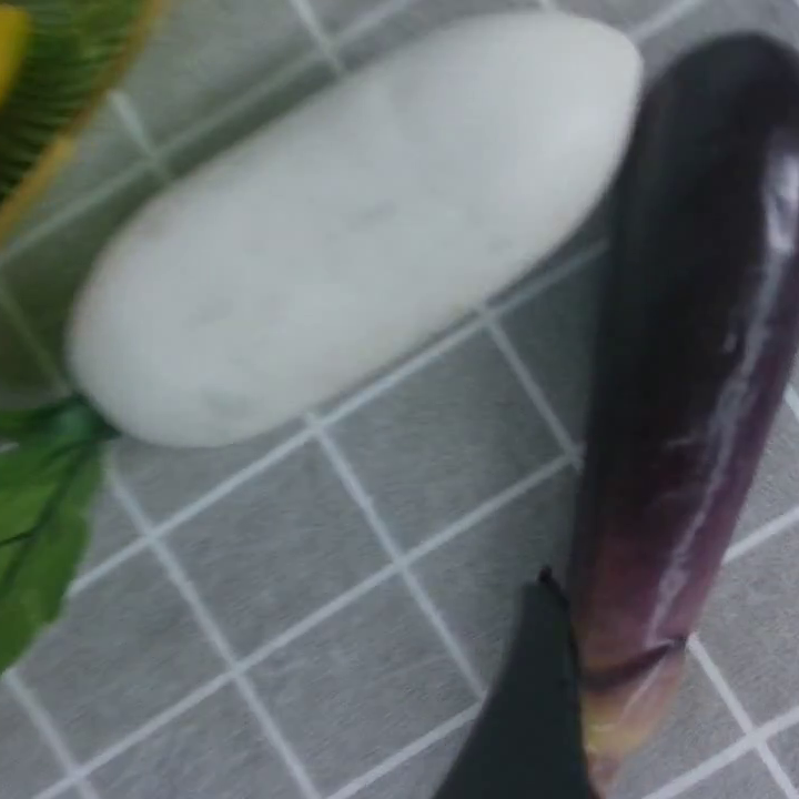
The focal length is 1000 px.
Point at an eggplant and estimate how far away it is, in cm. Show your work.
Location: (706, 322)
Endpoints: (591, 400), (771, 427)
Size in pixels = sqrt((771 - 591)^2 + (427 - 400)^2) = 182 px
True size ≈ 3.7 cm
Depth = focal length * true size / size in pixels = 1000 * 3.7 / 182 = 20.3 cm
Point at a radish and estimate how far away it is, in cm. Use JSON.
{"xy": [356, 221], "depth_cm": 19.4}
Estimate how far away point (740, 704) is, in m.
0.23
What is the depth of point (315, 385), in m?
0.20
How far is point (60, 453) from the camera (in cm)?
21.0
